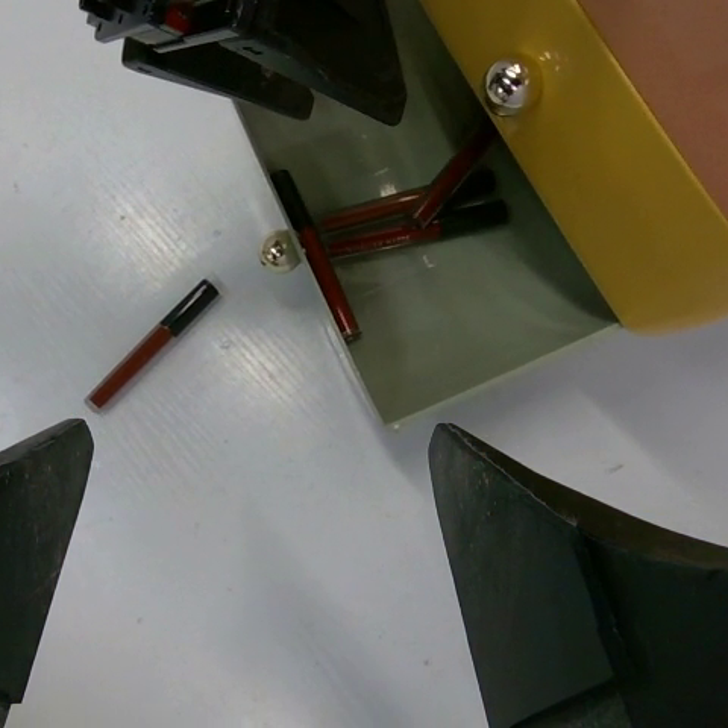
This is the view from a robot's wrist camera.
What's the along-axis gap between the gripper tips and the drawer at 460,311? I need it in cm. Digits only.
15.0
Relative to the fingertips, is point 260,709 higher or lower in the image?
lower
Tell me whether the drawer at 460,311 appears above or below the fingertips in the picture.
above
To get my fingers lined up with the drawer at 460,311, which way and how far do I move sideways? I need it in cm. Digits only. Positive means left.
-10.4
